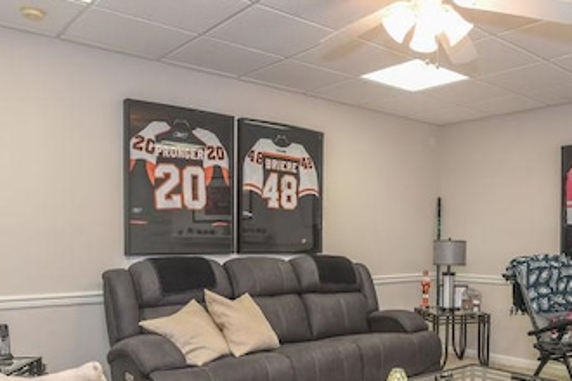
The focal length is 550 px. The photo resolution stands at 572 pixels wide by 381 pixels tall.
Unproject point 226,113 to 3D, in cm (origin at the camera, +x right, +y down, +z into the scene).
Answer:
(-44, -58, 456)

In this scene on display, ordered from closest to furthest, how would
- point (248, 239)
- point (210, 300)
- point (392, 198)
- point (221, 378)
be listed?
1. point (221, 378)
2. point (210, 300)
3. point (248, 239)
4. point (392, 198)

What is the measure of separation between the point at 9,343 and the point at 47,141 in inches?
50.8

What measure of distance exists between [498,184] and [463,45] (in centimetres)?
275

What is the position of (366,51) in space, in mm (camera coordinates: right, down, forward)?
(560, -928, 3787)

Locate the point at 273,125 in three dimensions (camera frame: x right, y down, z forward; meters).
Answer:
(-0.08, -0.52, 4.74)

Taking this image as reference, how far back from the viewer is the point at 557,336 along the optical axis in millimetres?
3625

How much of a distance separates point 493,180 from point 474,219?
450 mm

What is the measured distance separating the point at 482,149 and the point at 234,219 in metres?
2.71

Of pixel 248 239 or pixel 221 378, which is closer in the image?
pixel 221 378

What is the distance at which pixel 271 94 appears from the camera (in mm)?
4808

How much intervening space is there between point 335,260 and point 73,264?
1946 mm

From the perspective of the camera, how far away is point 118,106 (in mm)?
4158

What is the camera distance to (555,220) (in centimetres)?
475

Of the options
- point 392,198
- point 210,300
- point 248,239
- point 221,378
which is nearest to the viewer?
point 221,378

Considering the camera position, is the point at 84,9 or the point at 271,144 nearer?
the point at 84,9

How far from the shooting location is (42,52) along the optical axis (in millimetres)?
3907

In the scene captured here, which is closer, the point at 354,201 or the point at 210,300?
the point at 210,300

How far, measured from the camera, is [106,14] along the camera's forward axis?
137 inches

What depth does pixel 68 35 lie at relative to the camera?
12.7ft

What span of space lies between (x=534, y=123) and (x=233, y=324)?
11.2 ft

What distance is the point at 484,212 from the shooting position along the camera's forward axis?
5420 mm

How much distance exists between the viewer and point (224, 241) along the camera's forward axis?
444 cm
